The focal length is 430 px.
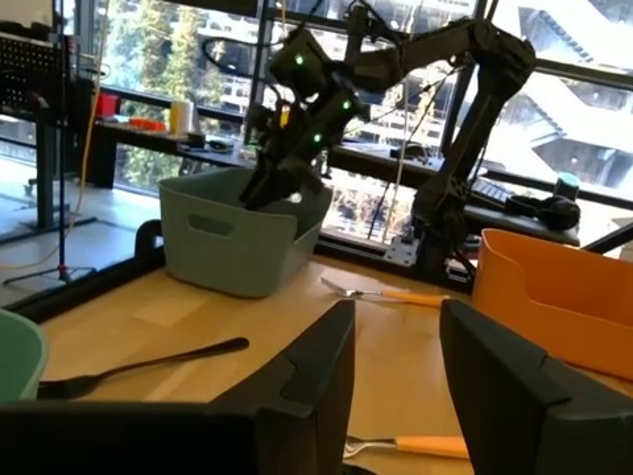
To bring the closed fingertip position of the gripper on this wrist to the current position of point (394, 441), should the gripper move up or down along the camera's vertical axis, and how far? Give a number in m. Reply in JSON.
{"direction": "down", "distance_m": 0.146}

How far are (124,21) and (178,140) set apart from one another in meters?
1.702

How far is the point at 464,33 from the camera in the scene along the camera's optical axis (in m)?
0.605

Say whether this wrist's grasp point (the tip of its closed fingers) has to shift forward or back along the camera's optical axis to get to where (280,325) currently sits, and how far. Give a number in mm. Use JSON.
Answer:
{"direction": "forward", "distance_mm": 393}

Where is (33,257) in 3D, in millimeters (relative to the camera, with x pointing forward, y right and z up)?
(2540, -1581, -116)

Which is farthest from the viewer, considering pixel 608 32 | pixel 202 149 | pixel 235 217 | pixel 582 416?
pixel 608 32

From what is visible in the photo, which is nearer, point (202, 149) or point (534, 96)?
point (202, 149)

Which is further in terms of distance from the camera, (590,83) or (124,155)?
(124,155)

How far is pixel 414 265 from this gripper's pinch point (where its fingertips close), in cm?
63.3

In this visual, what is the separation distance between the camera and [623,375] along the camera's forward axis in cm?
49.8

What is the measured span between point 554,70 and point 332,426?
3.250 meters

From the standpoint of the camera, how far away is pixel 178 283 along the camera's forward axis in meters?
0.564

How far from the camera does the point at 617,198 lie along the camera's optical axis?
9.090ft

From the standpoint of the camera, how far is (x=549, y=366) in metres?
0.067

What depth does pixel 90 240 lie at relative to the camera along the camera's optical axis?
281.4 centimetres

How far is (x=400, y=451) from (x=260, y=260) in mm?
276

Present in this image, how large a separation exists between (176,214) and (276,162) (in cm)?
14.2

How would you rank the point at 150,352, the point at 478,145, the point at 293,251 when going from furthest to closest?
the point at 478,145 → the point at 293,251 → the point at 150,352

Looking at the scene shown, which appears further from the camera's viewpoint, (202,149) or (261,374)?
(202,149)

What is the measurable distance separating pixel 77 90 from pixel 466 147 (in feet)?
7.011

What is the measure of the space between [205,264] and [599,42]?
3.092m

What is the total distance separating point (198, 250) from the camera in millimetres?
540

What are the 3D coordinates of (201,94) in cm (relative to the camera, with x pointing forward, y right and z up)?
(326.8, -84.9, 106.1)

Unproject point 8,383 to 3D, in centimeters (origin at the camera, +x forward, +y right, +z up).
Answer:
(22.7, -15.4, -7.3)

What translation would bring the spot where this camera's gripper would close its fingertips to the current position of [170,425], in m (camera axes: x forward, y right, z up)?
(-0.071, -0.033, 0.005)

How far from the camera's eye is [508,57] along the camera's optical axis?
62.6 cm

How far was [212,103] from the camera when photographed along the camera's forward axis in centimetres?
326.7
